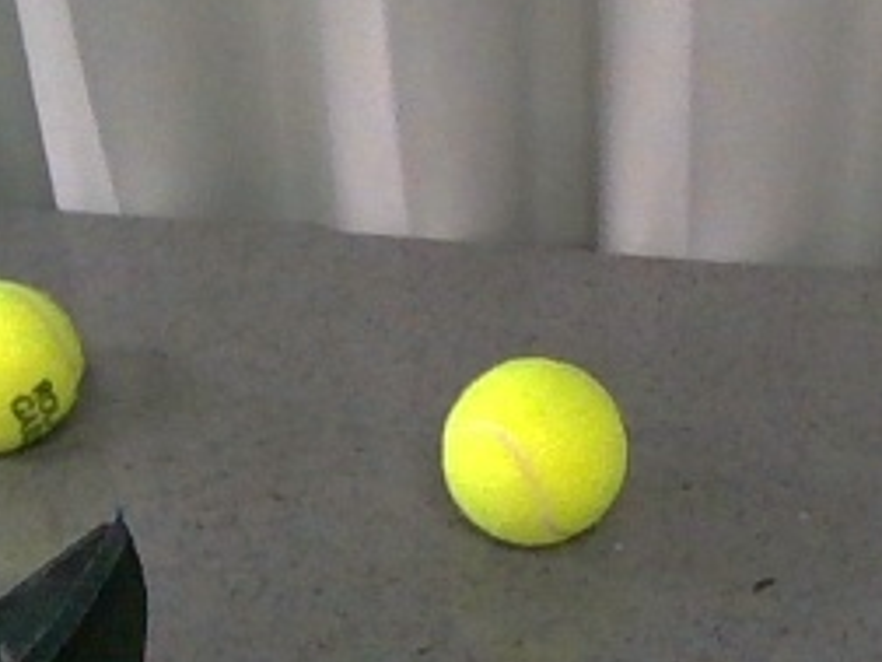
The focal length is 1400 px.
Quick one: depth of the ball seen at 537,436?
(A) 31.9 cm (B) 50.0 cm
(B) 50.0 cm
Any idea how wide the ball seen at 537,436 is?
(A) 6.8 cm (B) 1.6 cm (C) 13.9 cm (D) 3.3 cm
(A) 6.8 cm
